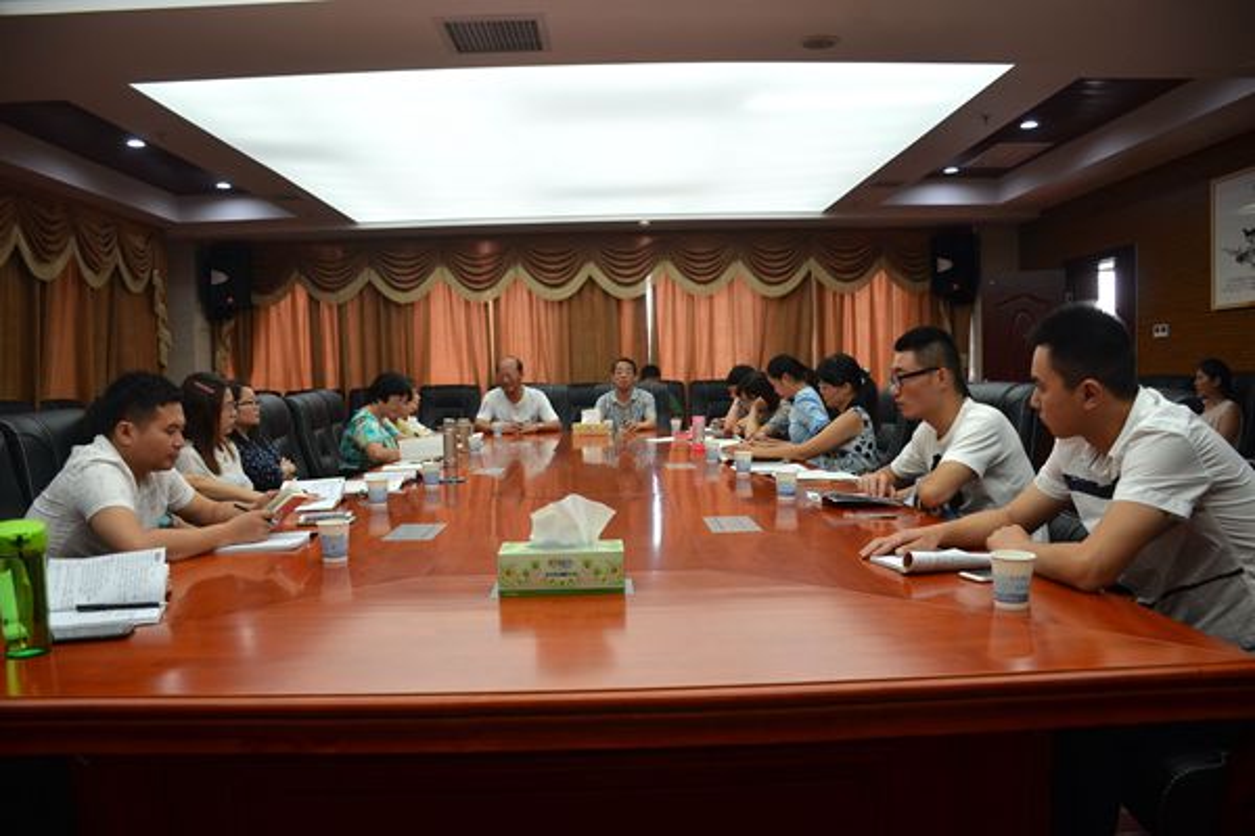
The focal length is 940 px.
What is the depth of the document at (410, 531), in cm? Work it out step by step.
Edge pixels: (388, 532), (441, 532)
Actual span ≈ 13.4 cm
Apparent span = 441 - 388 = 53 px
Distance = focal length * actual span / apparent span = 940 * 13.4 / 53 = 237.7 cm
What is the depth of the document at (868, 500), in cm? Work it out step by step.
Edge pixels: (820, 501), (904, 501)
Actual span ≈ 24.4 cm
Apparent span = 904 - 820 = 84 px
Distance = focal length * actual span / apparent span = 940 * 24.4 / 84 = 273.0 cm
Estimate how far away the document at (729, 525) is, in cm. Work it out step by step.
Edge pixels: (705, 525), (758, 524)
Actual span ≈ 13.5 cm
Apparent span = sqrt((758 - 705)^2 + (525 - 524)^2) = 53 px
Distance = focal length * actual span / apparent span = 940 * 13.5 / 53 = 239.4 cm
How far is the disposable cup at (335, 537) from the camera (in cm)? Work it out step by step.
Edge pixels: (333, 518), (333, 561)
Actual span ≈ 9.1 cm
Apparent span = 561 - 518 = 43 px
Distance = focal length * actual span / apparent span = 940 * 9.1 / 43 = 198.9 cm
